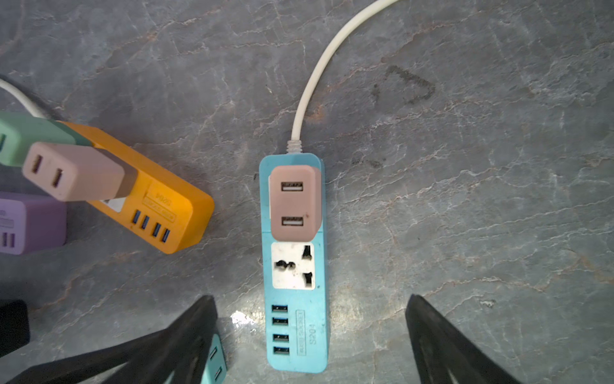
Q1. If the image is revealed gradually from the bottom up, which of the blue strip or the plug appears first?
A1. the blue strip

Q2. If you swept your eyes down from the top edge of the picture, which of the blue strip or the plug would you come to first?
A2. the plug

